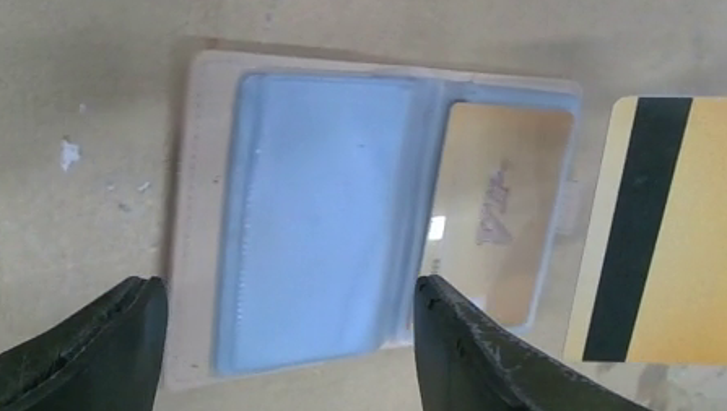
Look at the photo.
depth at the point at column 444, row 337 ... 11 cm.
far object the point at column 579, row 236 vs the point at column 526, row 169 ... The point at column 579, row 236.
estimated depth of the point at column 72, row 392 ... 9 cm.
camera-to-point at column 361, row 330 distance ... 25 cm.
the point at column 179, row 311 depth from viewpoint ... 21 cm.
